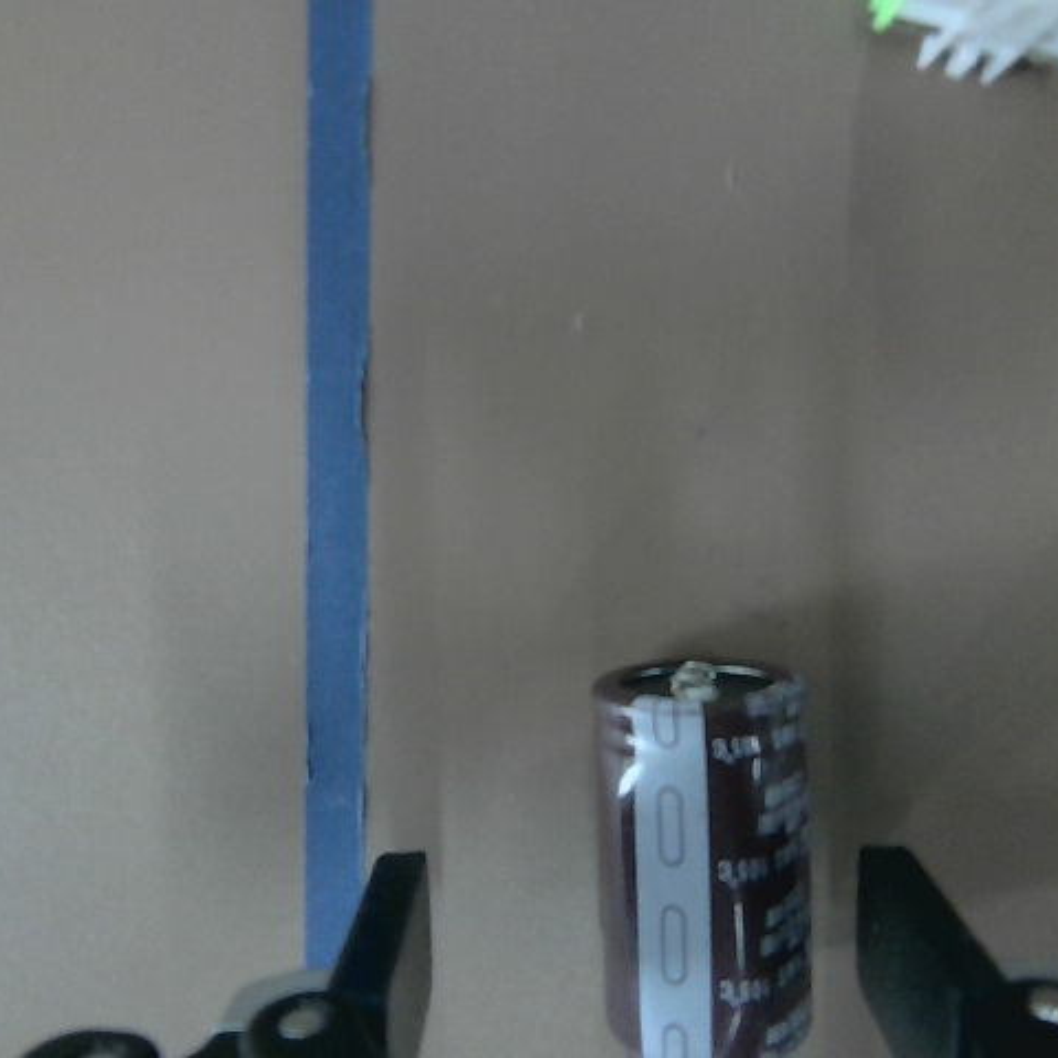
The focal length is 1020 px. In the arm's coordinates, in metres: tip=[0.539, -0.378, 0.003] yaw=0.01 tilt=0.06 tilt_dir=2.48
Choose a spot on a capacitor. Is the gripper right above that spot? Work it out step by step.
Capacitor: at (710, 871)
Going straight down, the gripper lands at: (638, 898)
Gap right in the image ≈ 0.008 m
Gap up in the image ≈ 0.015 m
Image right, in the arm's axes = (cos(yaw), sin(yaw)) = (cos(0.01), sin(0.01)) = (1.000, 0.010)
Image up, in the arm's axes = (-sin(yaw), cos(yaw)) = (-0.010, 1.000)
Move = gap right * image right + gap up * image up = 0.008 * (1.000, 0.010) + 0.015 * (-0.010, 1.000) = (0.008, 0.015) m
Target = tip + move = (0.539, -0.378) + (0.008, 0.015) = (0.547, -0.363) m
Length of the move = sqrt(0.008^2 + 0.015^2) = 0.017 m
Lined up (within 0.02 m)? 0.017 < 0.02, so yes
